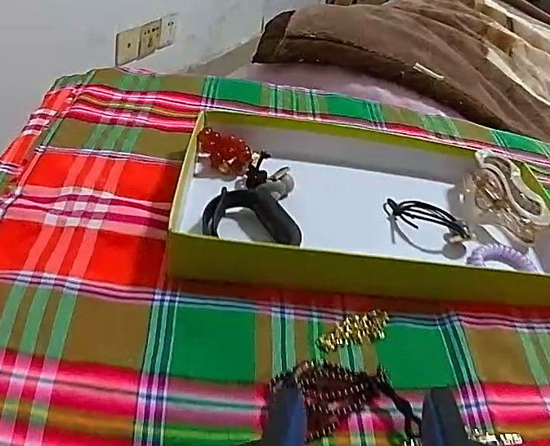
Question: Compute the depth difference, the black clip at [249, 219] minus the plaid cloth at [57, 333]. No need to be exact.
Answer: The black clip at [249, 219] sits 9 centimeters further back.

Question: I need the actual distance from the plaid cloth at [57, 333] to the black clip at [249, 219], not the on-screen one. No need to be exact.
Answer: That's roughly 15 centimeters.

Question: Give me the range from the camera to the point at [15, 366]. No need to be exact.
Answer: The depth is 22 centimeters.

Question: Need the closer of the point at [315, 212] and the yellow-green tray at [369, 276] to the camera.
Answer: Should be the yellow-green tray at [369, 276].

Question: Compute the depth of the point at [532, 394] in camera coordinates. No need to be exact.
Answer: That's 25 centimeters.

